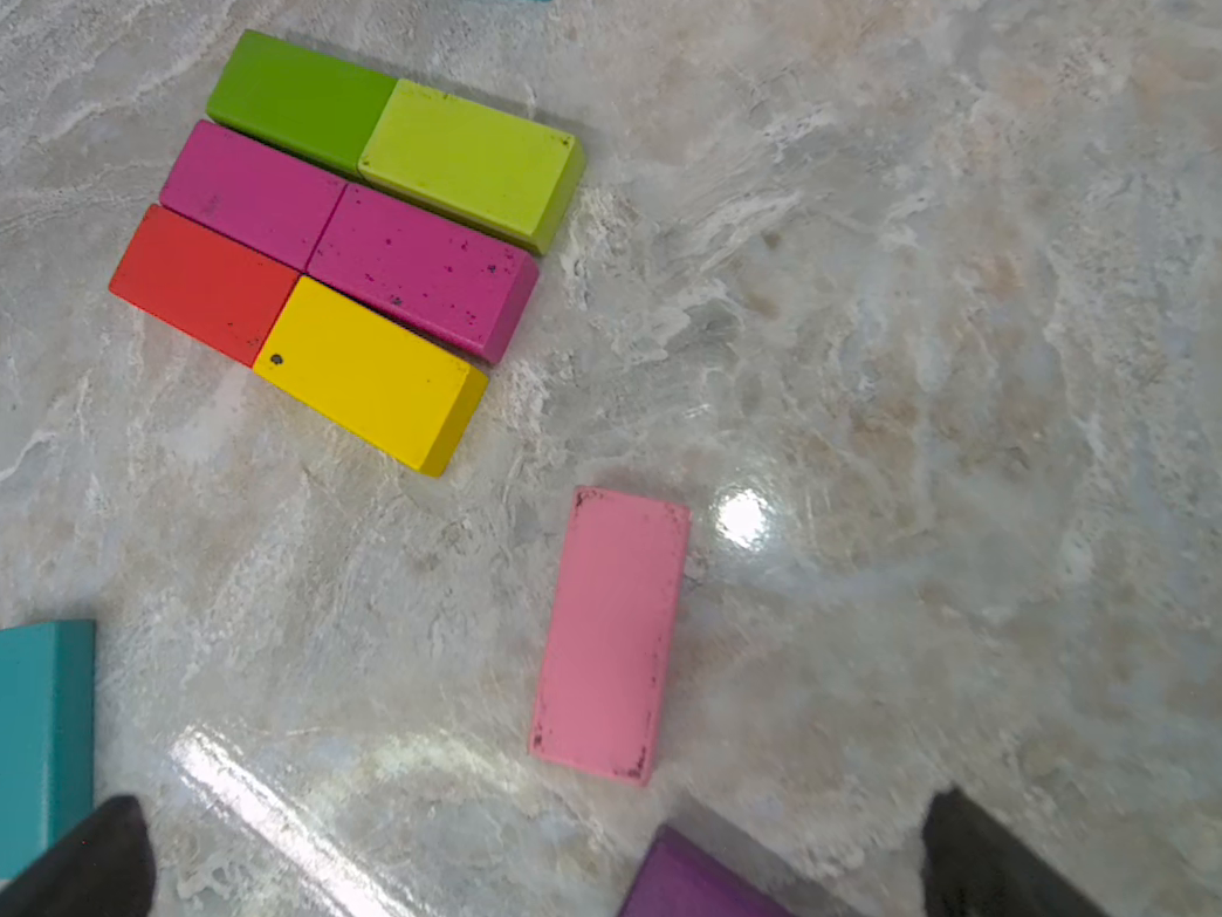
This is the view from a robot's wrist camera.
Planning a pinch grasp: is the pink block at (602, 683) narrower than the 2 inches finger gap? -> yep
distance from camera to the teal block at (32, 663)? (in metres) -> 0.219
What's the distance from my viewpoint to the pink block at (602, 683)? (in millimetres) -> 184
